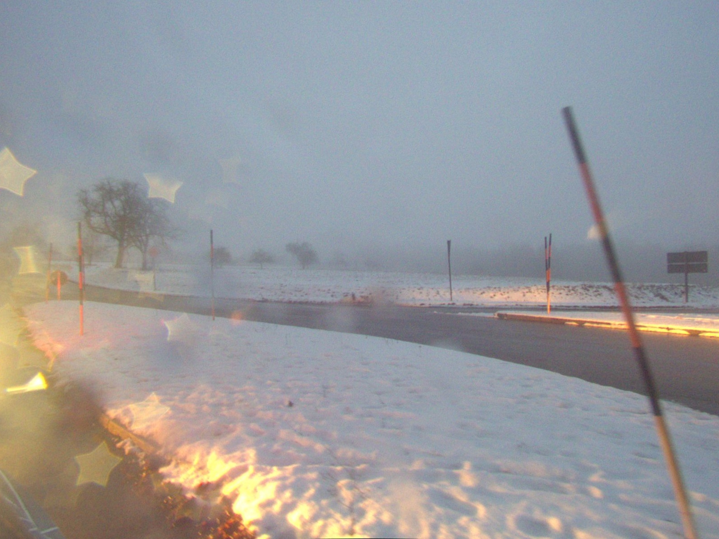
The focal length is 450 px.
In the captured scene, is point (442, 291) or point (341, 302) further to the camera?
point (442, 291)

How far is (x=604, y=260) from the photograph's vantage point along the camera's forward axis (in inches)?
91.7

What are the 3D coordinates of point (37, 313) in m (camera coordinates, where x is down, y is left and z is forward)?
(1.35, 10.02, 14.22)

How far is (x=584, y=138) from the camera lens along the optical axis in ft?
7.68

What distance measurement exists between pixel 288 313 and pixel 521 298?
13.1 meters

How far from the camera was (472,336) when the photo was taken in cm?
974

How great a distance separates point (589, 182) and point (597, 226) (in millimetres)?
244

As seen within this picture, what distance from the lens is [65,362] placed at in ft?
22.4

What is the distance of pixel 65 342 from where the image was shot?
848cm

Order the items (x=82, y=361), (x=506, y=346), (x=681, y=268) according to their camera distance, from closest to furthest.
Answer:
(x=82, y=361), (x=506, y=346), (x=681, y=268)

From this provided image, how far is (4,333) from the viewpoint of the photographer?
10.9 metres

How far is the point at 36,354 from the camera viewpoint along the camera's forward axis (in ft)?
26.7

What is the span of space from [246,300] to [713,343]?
18.8 meters

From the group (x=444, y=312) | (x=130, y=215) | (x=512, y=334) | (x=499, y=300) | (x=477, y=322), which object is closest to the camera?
(x=512, y=334)

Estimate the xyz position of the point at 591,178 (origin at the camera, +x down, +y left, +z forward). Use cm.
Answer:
(-47, -123, 235)

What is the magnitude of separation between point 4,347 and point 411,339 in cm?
798

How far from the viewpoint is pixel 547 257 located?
13.1 metres

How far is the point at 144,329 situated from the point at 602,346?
371 inches

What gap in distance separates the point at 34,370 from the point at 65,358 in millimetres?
414

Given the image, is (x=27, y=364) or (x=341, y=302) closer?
(x=27, y=364)

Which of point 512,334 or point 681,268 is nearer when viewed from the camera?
point 512,334

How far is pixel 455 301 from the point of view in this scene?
2176 centimetres

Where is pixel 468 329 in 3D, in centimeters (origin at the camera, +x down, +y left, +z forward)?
(143, -268, 1093)
